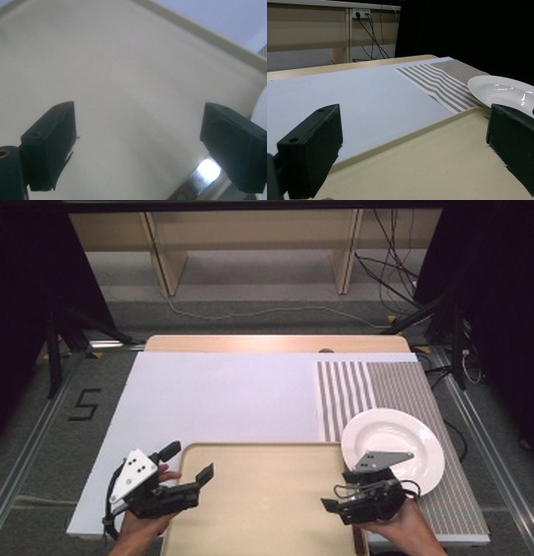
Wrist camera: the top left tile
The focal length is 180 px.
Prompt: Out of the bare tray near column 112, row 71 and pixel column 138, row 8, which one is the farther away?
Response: Pixel column 138, row 8

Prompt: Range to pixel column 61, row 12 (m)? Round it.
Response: About 0.27 meters

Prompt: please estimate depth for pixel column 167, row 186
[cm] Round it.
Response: About 15 centimeters

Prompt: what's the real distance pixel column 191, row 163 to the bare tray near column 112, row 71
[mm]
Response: About 124 millimeters

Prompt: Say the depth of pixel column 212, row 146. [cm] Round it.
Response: About 9 centimeters

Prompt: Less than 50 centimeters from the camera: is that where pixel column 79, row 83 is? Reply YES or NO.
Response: YES

